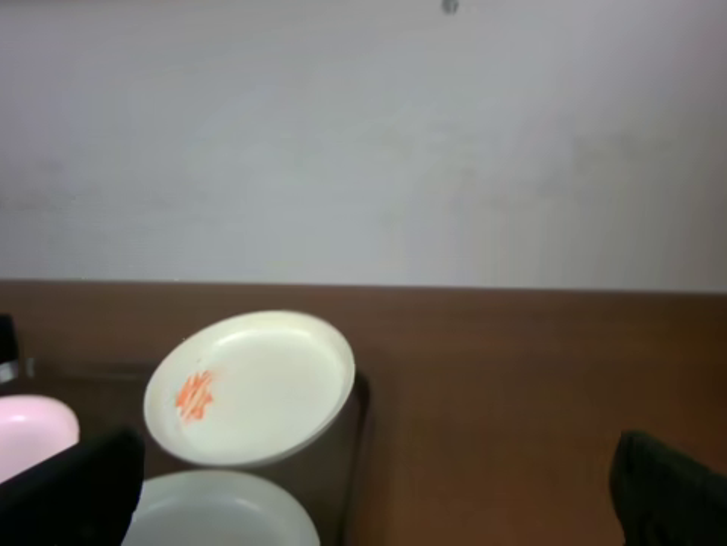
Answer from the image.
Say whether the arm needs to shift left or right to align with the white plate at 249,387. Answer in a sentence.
I'd say left.
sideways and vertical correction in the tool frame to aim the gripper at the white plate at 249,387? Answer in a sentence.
You'd move 4.8in to the left and 8.8in down.
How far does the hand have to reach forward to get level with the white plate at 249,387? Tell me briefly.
Estimated 12.0in.
